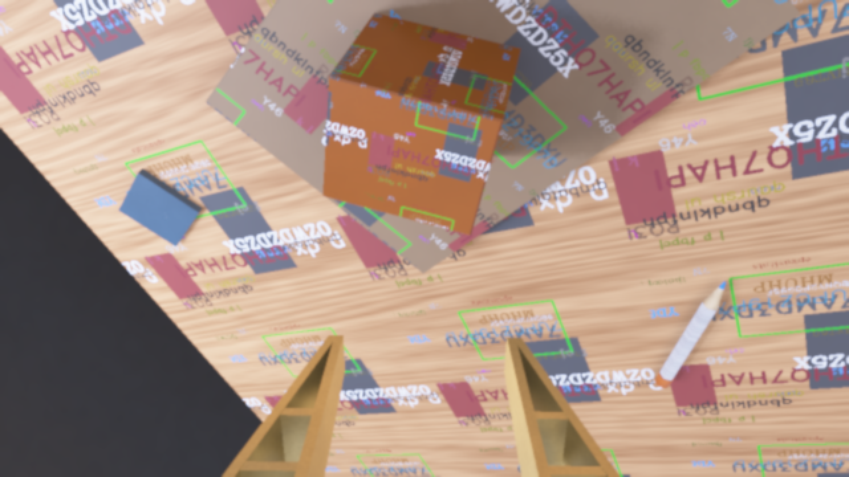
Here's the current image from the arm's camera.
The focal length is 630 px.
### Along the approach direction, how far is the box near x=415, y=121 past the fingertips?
Approximately 0.141m.

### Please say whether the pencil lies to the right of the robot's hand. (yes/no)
Yes.

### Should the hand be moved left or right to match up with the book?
Right.

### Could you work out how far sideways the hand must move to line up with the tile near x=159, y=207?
Left 0.188m.

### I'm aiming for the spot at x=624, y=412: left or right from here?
Right.

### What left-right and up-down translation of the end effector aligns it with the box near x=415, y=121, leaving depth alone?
Left 0.005m, up 0.015m.

